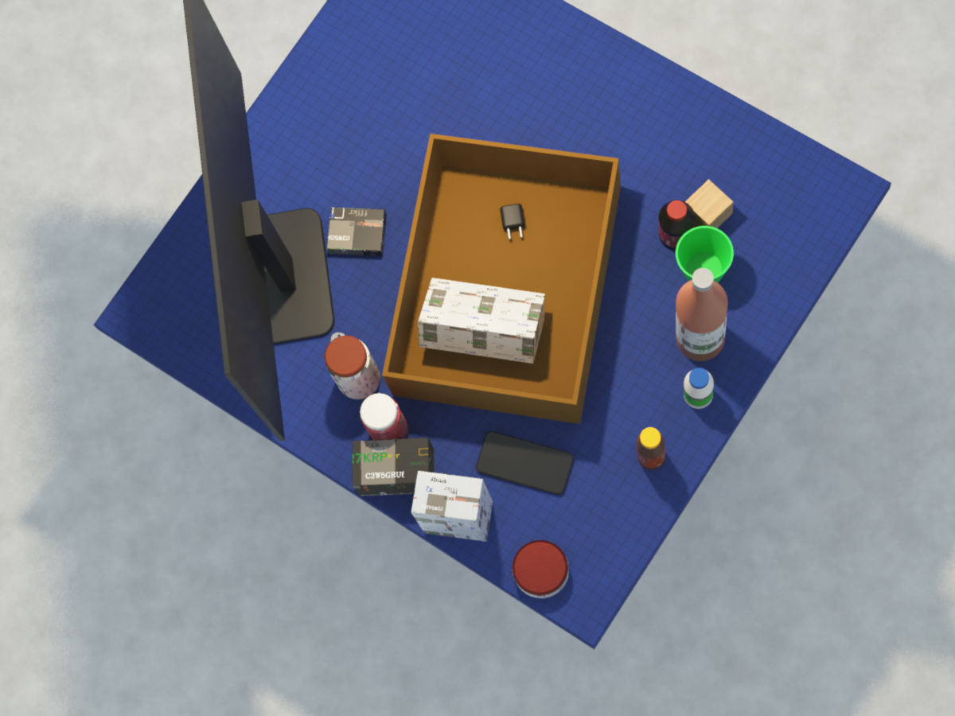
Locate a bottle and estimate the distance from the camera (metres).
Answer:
(698,388), 2.951 metres

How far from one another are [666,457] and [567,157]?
1.611 feet

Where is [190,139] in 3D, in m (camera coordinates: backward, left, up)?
(-3.938, 0.578, 0.440)

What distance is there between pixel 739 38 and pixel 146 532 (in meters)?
1.51

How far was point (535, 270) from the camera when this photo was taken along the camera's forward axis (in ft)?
10.25

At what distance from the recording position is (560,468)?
9.926ft

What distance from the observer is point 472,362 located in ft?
10.14

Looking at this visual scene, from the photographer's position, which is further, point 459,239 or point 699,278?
point 459,239

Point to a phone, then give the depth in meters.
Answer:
[524, 462], 3.034 meters

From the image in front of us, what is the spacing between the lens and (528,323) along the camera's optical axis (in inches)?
118.66

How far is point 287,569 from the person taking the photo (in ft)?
12.06

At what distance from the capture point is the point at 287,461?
12.251 feet

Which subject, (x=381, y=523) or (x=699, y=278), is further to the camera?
(x=381, y=523)

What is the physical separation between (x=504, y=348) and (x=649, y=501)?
0.33 metres

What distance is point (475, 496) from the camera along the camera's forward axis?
112.87 inches

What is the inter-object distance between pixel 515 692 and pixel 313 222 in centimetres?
98.0

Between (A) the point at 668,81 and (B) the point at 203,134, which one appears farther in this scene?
(A) the point at 668,81

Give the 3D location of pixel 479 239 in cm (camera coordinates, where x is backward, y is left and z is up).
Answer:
(-314.7, -0.3, 19.0)

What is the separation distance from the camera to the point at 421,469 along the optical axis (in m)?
2.98
